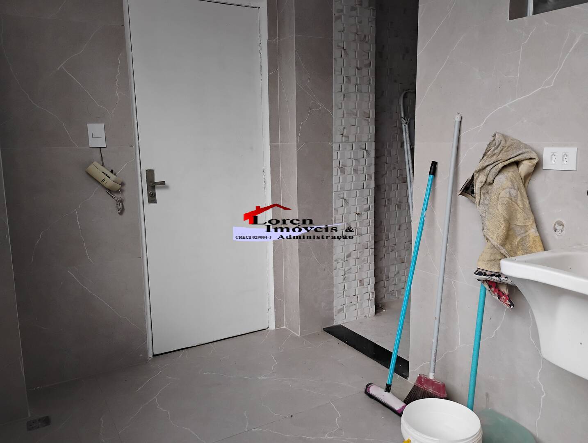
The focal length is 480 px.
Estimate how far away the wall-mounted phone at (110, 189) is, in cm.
241.3
